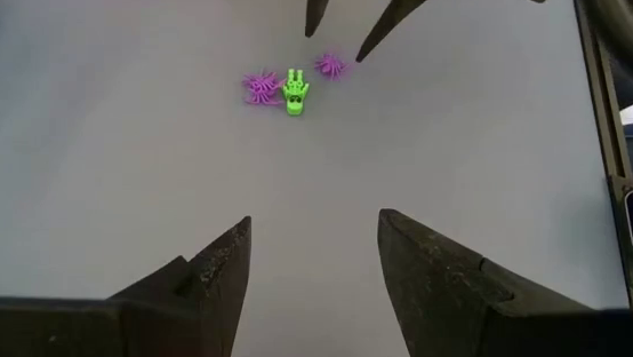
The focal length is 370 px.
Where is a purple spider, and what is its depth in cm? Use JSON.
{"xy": [262, 84], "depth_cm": 26.8}
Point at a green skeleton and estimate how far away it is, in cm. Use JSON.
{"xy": [295, 86], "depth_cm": 26.6}
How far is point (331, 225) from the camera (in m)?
0.239
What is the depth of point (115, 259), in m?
0.219
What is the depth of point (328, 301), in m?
0.221
